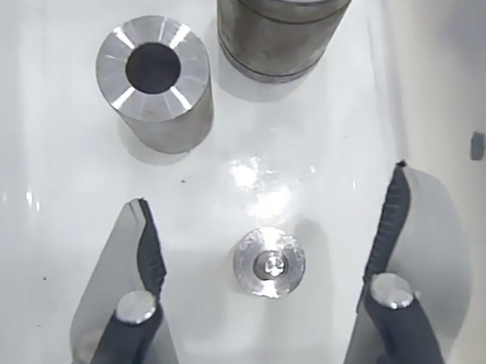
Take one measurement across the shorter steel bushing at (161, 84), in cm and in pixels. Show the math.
Real span: about 3.6 cm
Opposite edges: (100, 91), (210, 79)
Apparent span = sqrt((210 - 100)^2 + (91 - 79)^2) = 111 px
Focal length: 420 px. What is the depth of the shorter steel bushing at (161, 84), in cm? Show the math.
Distance = focal length * real span / apparent span = 420 * 3.6 / 111 = 13.6 cm
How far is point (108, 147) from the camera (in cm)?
18.6
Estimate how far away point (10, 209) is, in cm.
17.9
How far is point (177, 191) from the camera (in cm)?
18.7
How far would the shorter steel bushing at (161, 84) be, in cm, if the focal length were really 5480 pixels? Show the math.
Distance = focal length * real span / apparent span = 5480 * 3.6 / 111 = 177.7 cm
